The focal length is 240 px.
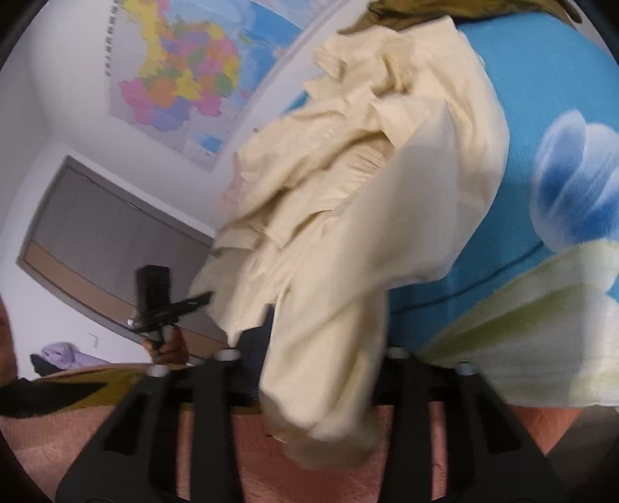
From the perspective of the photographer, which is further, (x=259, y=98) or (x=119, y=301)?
(x=119, y=301)

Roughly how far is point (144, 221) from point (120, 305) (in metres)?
0.638

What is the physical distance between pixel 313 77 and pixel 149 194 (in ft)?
5.062

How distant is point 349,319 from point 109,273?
185.7 cm

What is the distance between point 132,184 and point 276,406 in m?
1.909

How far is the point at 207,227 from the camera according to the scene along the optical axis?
1.649 m

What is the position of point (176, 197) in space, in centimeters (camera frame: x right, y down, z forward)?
(-87.3, -34.1, 135.2)

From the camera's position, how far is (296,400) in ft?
0.225

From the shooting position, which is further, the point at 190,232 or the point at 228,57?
the point at 190,232

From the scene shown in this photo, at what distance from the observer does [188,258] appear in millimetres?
1549

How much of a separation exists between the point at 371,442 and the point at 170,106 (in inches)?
38.15

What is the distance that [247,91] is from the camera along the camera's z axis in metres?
0.544

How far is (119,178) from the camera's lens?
1300mm

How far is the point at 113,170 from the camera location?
121.3 centimetres

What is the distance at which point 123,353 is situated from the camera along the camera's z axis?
4.068 ft

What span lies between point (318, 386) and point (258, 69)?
654mm

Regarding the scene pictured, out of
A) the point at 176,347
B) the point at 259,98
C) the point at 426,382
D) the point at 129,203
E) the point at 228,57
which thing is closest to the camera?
the point at 426,382

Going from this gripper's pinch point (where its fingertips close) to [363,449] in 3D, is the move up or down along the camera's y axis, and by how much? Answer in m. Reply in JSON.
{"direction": "down", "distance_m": 0.037}

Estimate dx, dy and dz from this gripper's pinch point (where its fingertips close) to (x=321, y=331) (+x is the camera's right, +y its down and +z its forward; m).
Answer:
(0.002, -0.010, -0.054)

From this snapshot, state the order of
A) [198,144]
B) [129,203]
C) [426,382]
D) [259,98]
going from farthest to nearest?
[129,203]
[198,144]
[259,98]
[426,382]

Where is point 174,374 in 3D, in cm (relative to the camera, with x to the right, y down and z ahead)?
(-4.9, 4.5, 6.7)

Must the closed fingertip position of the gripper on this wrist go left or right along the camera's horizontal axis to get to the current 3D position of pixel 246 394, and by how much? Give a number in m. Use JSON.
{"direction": "left", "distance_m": 0.023}

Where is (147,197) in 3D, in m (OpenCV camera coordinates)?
(-1.201, -0.390, 1.439)

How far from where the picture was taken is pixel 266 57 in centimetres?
42.9

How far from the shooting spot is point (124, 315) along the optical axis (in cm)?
130.0

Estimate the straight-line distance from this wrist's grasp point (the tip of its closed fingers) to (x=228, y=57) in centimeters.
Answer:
65.2

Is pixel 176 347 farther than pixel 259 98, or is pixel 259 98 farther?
pixel 259 98
